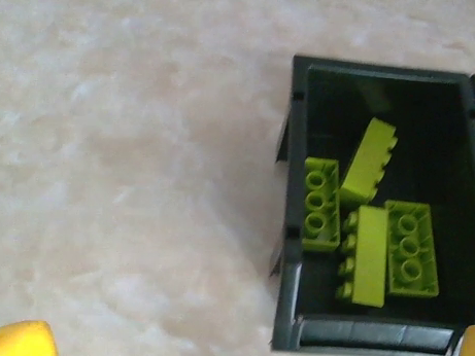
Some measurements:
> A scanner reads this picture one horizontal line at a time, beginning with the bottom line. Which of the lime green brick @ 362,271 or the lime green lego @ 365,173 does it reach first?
the lime green brick
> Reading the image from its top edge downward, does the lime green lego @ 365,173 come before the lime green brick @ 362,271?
yes
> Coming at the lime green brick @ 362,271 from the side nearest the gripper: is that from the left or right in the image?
left
